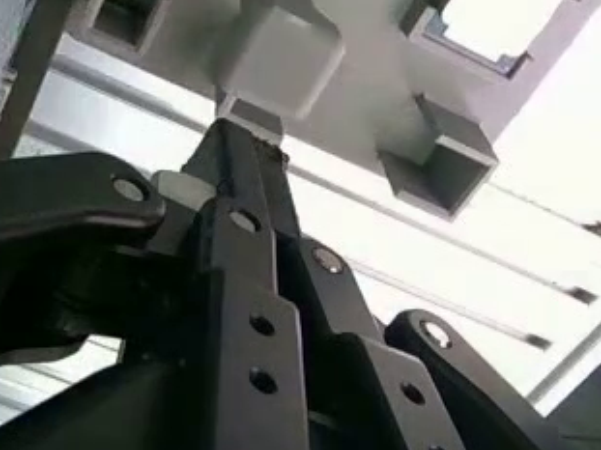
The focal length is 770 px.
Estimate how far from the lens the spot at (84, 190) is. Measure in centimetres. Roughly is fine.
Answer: 10 centimetres
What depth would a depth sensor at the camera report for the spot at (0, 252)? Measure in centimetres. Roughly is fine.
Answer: 9 centimetres
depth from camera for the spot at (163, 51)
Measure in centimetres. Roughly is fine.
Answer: 35 centimetres
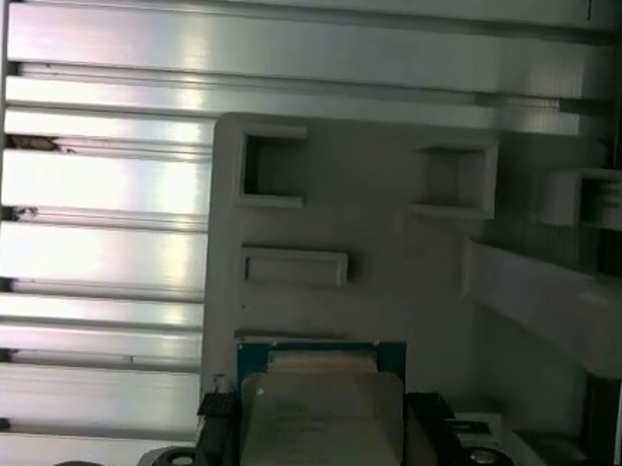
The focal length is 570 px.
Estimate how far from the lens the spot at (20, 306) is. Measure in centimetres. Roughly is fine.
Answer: 31 centimetres
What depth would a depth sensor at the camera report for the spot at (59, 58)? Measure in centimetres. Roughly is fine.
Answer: 30 centimetres
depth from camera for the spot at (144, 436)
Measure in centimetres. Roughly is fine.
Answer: 32 centimetres
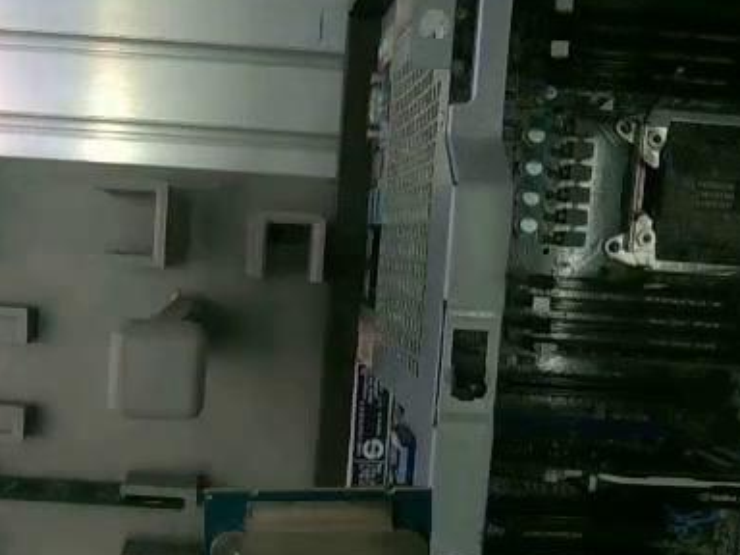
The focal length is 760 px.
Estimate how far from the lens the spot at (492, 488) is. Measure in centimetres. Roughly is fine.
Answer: 38 centimetres
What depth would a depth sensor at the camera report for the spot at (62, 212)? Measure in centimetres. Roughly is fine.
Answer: 35 centimetres
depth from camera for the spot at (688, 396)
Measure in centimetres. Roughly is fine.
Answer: 39 centimetres
